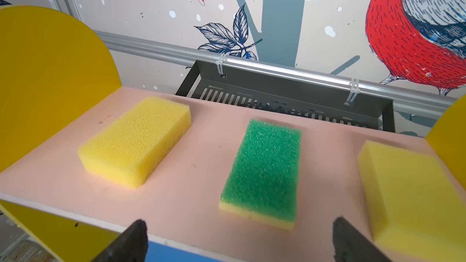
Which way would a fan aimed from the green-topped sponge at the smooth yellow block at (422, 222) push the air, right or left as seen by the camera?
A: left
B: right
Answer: B
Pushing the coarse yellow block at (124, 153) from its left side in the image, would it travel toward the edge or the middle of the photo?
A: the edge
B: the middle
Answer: B
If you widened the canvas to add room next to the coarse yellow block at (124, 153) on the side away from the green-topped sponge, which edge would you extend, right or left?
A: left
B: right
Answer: A
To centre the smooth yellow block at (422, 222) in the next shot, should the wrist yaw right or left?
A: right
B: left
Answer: A
